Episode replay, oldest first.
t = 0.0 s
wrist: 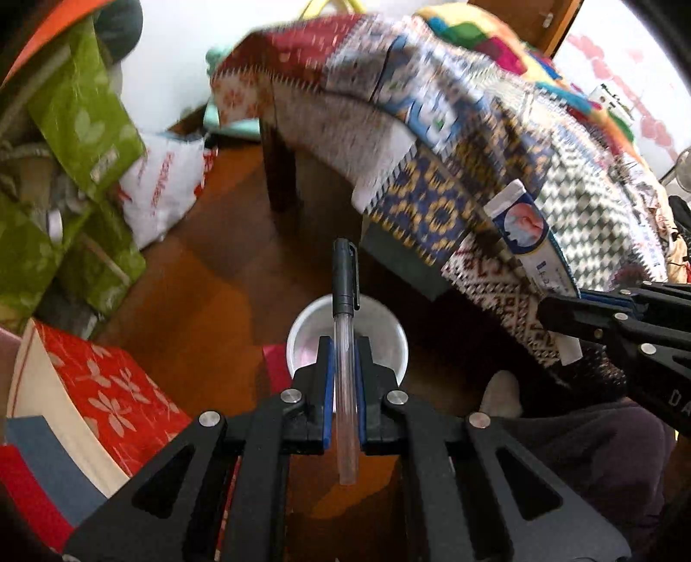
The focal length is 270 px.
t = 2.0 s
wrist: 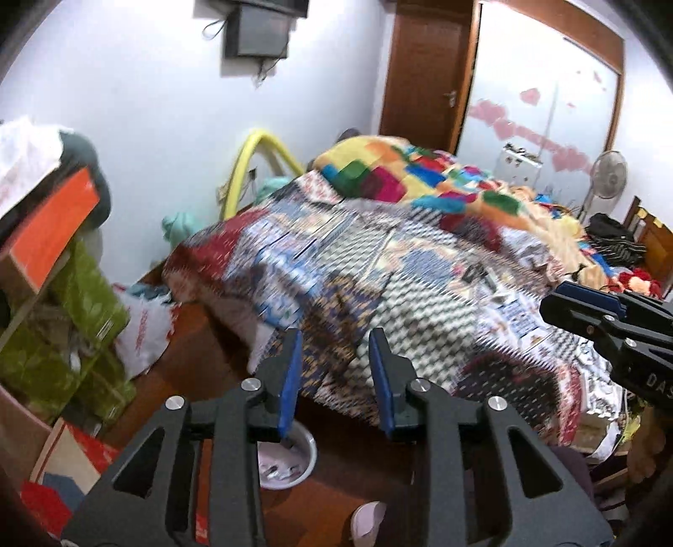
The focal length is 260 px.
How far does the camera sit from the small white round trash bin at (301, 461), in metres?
0.559

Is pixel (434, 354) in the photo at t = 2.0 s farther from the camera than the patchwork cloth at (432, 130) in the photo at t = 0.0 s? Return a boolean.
true

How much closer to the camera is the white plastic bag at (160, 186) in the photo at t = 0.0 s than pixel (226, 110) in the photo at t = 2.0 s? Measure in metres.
0.483

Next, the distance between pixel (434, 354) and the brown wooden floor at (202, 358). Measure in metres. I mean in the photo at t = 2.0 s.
0.771

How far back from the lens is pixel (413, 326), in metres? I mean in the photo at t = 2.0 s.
0.438

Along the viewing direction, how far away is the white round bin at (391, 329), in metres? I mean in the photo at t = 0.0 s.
0.420

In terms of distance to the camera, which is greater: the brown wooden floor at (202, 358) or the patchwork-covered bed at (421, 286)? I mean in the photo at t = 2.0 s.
brown wooden floor

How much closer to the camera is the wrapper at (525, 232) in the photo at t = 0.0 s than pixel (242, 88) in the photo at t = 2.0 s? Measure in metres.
0.892

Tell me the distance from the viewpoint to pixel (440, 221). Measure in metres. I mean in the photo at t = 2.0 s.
0.744

